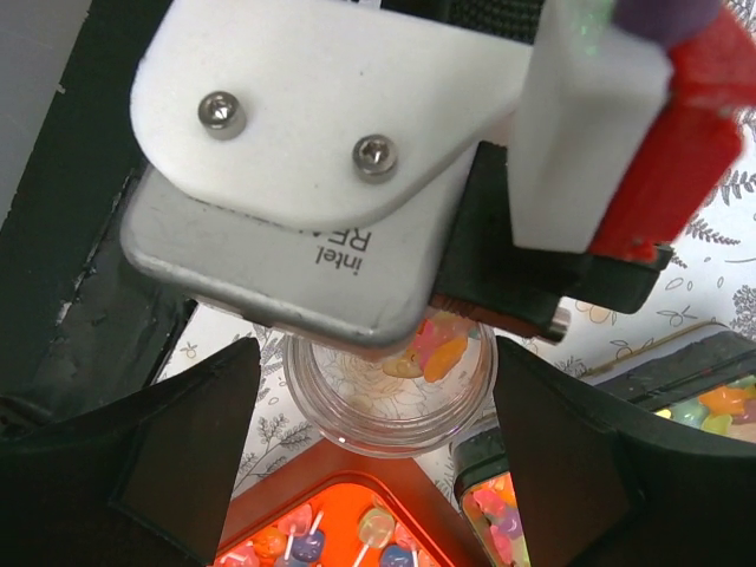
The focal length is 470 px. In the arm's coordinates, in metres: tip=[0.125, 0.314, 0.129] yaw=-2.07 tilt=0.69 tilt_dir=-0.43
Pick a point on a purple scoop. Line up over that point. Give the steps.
Purple scoop: pixel (665, 23)
Where the gripper would land: (388, 284)
Error right in the image ≈ 0.029 m
Error up in the image ≈ 0.059 m
Image right, in the arm's axes = (cos(yaw), sin(yaw)) = (cos(-2.07), sin(-2.07)) = (-0.479, -0.878)
Image up, in the arm's axes = (-sin(yaw), cos(yaw)) = (0.878, -0.479)
Move = error right × image right + error up × image up = 0.029 × (-0.479, -0.878) + 0.059 × (0.878, -0.479) = (0.038, -0.054) m
Target = tip + move = (0.125, 0.314) + (0.038, -0.054) = (0.163, 0.260) m
Length of the move = √(0.038² + (-0.054)²) = 0.066 m
Lined up already (within 0.02 m)? 0.066 ≥ 0.02, so no
